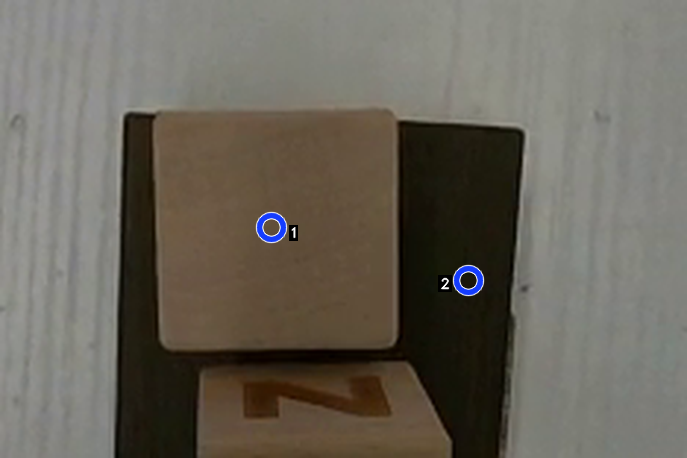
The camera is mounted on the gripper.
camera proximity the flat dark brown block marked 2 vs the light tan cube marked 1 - the light tan cube
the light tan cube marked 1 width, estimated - 30 mm
